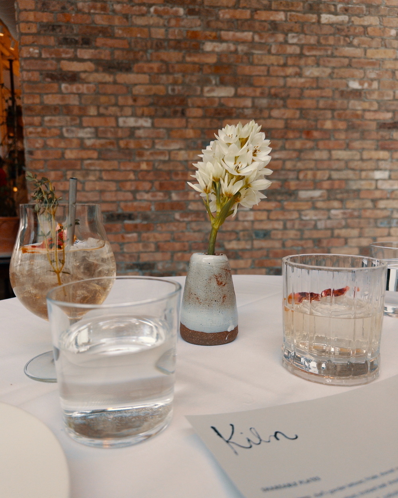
Q: Estimate the camera's range to the drinking glass of water at (x=116, y=357). Answer in millimeters. Format: JSON
A: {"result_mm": 340}
Q: Report the depth value at the metal straw at (x=71, y=210). Answer in millimeters. Format: JSON
A: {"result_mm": 456}
Q: Is the stemmed glass at (x=56, y=262) at less than 880 mm from the camera? Format: JSON
A: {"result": true}
Q: The red garnish in drink at (x=316, y=296): more than 200 mm from the lens or not? Format: JSON
A: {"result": true}
Q: Let me know the depth of the ceramic bud vase at (x=208, y=302). Answer in millimeters. Format: JSON
A: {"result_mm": 509}
